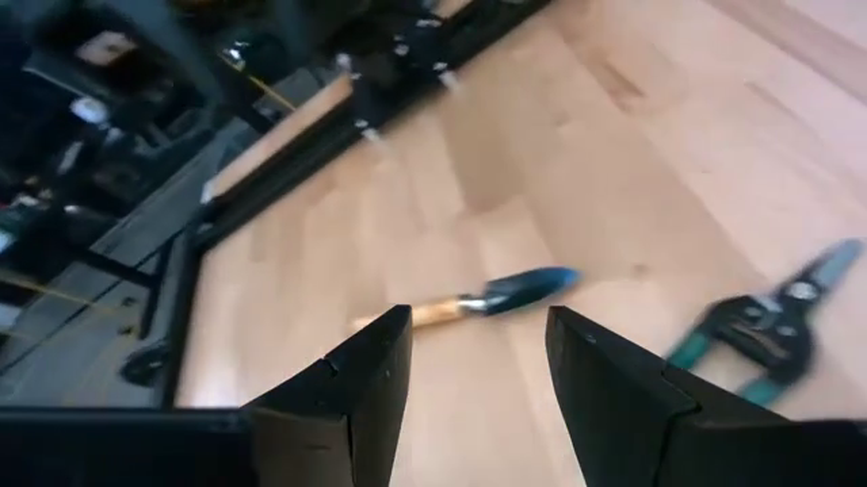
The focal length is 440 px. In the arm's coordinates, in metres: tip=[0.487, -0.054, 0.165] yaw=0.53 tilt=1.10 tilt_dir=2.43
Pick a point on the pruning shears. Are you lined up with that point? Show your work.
Pruning shears: pixel (766, 326)
Going straight down, the gripper lands at: (638, 456)
Error right in the picture ≈ 0.076 m
Error up in the picture ≈ 0.047 m
Picture right, in the arm's axes = (cos(yaw), sin(yaw)) = (cos(0.53), sin(0.53)) = (0.863, 0.506)
Picture up, in the arm's axes = (-sin(yaw), cos(yaw)) = (-0.506, 0.863)
Move = error right × picture right + error up × picture up = 0.076 × (0.863, 0.506) + 0.047 × (-0.506, 0.863) = (0.042, 0.079) m
Goal = tip + move = (0.487, -0.054) + (0.042, 0.079) = (0.529, 0.025) m
Distance to move = √(0.042² + 0.079²) = 0.089 m
Lined up (within 0.02 m)? 0.089 ≥ 0.02, so no
